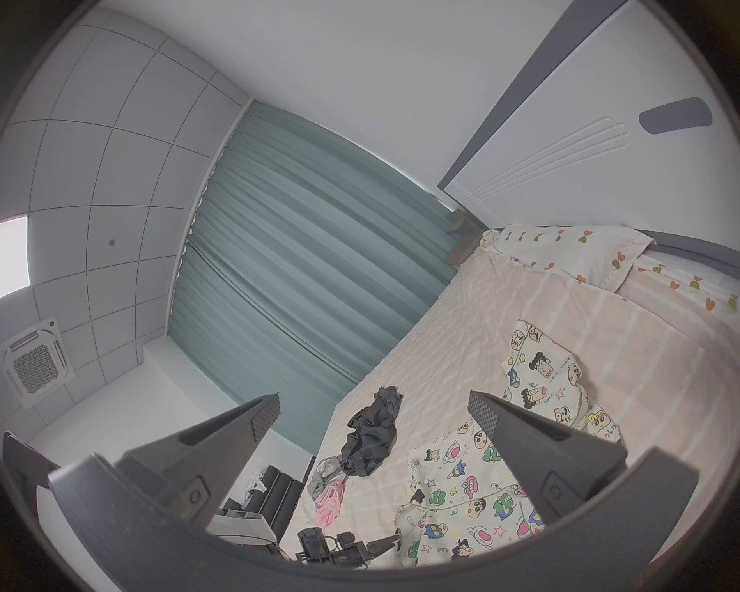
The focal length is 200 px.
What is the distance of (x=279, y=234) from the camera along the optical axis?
165.8 cm

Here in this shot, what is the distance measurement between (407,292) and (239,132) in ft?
7.585

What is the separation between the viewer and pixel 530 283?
1.426 feet

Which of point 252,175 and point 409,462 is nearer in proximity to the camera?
point 409,462

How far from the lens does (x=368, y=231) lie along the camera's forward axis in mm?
1565

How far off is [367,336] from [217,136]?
2.476m

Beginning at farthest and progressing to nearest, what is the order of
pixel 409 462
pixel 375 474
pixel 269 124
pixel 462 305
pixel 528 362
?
1. pixel 269 124
2. pixel 462 305
3. pixel 375 474
4. pixel 409 462
5. pixel 528 362

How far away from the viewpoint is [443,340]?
915 millimetres

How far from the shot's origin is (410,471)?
493mm

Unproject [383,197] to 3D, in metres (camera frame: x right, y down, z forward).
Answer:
(0.111, -0.784, 1.503)

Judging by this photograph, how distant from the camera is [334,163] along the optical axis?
147.3cm

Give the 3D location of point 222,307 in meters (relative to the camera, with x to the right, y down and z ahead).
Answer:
(-1.639, 0.127, 1.919)

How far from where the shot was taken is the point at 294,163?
149.8cm

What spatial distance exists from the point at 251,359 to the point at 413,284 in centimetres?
191.7

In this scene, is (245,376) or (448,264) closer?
(448,264)

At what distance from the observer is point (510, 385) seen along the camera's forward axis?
0.403m

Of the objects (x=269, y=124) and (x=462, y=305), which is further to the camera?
(x=269, y=124)

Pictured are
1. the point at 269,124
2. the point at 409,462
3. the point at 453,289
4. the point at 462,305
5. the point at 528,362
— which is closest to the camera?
the point at 528,362

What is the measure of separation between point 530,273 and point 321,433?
2.704m

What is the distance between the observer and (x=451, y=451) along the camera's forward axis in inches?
16.90

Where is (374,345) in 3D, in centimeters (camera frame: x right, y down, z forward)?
(4.0, 44.0, 177.4)

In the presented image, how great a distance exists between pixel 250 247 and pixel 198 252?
31.70 inches

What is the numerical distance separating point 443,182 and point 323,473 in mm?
1613
